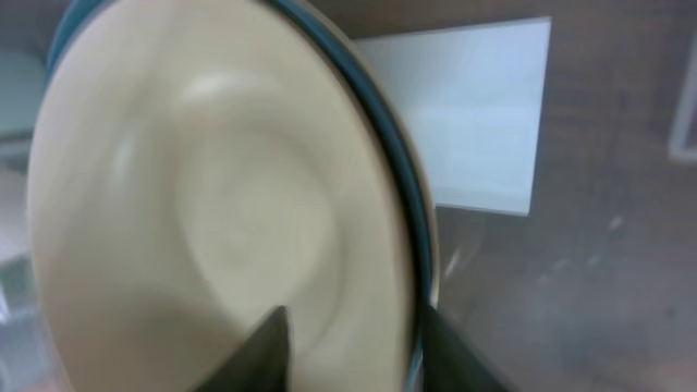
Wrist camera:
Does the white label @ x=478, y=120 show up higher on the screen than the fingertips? yes
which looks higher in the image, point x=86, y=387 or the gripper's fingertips the gripper's fingertips
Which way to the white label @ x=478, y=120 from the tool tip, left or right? right
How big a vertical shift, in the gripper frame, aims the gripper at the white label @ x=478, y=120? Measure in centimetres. up by 3.8 centimetres
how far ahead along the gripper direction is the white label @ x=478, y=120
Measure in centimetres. 7.5 centimetres
